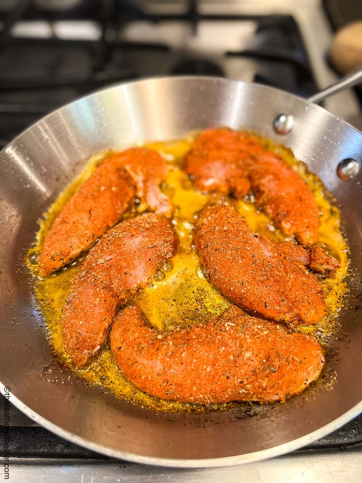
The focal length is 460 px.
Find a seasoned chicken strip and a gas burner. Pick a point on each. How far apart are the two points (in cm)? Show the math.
Seasoned chicken strip: pixel (214, 358), depth ≈ 25.5 cm
Gas burner: pixel (197, 68), depth ≈ 45.1 cm
Difference across the image ≈ 23.3 cm
Depth difference = 45.1 - 25.5 = 19.6 cm
Total distance = sqrt(difference across the image^2 + depth difference^2) = sqrt(23.3^2 + 19.6^2) = 30.4 cm
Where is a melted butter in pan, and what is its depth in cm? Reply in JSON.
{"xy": [181, 274], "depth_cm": 30.1}
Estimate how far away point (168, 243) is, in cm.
30.2
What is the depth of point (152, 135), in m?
0.37
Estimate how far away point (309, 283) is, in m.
0.28
